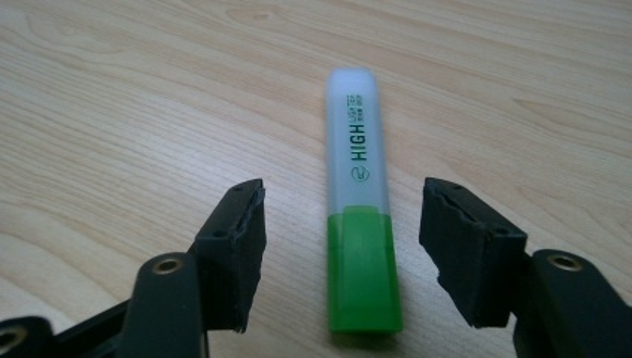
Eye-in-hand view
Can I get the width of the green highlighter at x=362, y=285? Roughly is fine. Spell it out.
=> two centimetres
